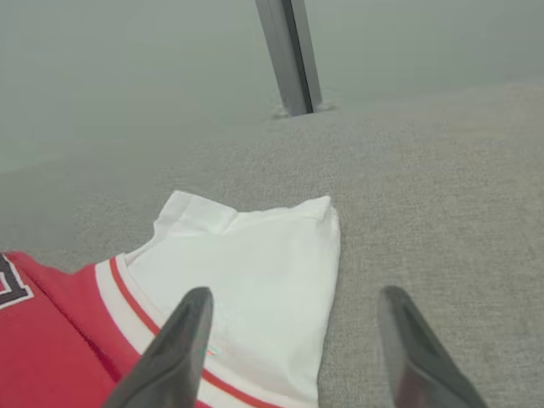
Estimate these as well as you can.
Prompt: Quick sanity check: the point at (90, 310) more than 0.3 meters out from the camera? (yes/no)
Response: no

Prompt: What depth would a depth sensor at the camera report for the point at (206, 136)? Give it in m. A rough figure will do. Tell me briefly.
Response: Around 0.41 meters.

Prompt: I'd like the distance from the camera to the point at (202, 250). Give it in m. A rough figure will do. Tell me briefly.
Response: Approximately 0.21 meters.

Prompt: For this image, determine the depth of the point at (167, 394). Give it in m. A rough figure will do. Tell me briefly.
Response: It's roughly 0.07 meters from the lens.

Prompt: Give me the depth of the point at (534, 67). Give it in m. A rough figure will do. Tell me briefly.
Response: I'd say 0.62 meters.

